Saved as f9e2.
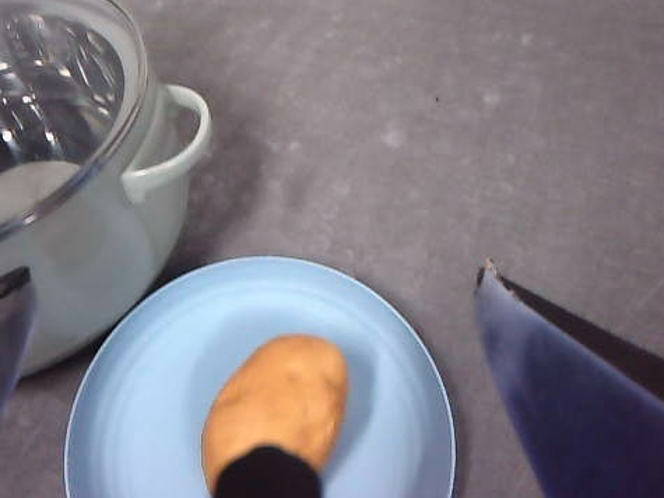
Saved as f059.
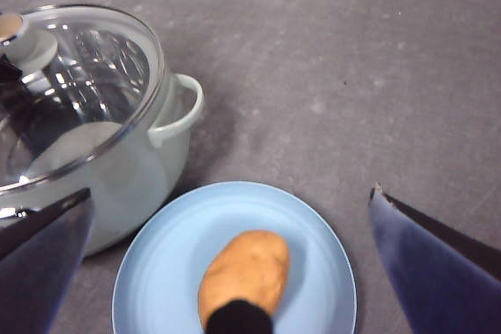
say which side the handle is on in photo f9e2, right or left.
left
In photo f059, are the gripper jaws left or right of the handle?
right
